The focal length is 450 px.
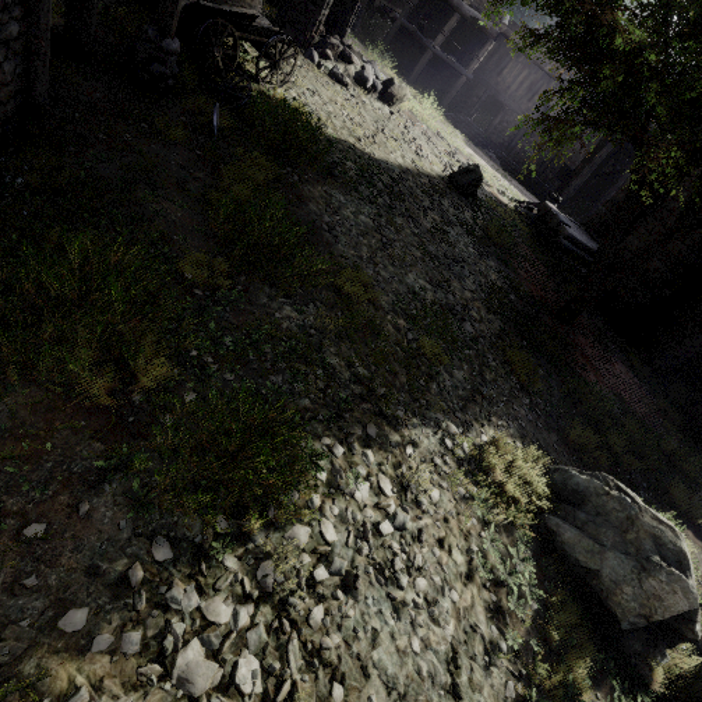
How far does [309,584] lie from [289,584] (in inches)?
11.6

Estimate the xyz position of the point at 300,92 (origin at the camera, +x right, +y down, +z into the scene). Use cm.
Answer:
(-137, -697, 1173)

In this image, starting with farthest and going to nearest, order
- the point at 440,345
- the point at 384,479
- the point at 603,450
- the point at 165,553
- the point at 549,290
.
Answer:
1. the point at 549,290
2. the point at 603,450
3. the point at 440,345
4. the point at 384,479
5. the point at 165,553

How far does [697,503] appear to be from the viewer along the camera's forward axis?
925 cm

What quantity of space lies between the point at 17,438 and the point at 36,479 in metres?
0.37

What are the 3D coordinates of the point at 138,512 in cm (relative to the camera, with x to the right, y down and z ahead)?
(-165, 125, 344)

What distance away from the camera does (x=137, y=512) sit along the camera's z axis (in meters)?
3.49

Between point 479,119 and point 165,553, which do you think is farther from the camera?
point 479,119

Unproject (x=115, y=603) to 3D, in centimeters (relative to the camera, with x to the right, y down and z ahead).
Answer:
(-165, 175, 311)

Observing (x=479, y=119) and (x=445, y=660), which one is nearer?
(x=445, y=660)

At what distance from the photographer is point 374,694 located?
3.68 metres

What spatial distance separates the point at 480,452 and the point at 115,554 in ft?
15.7

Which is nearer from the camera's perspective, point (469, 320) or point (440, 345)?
point (440, 345)

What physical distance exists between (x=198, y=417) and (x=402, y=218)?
25.5 ft

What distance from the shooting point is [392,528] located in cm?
473

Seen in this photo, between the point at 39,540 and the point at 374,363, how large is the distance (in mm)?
4256

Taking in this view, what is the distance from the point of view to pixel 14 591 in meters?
2.91

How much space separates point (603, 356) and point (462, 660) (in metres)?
10.6

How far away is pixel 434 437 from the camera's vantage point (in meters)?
6.07

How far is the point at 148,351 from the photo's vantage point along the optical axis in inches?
161

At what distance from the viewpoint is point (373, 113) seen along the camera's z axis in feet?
47.9

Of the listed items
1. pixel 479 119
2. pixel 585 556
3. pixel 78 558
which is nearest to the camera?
pixel 78 558

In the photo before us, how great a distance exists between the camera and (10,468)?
3.25 metres
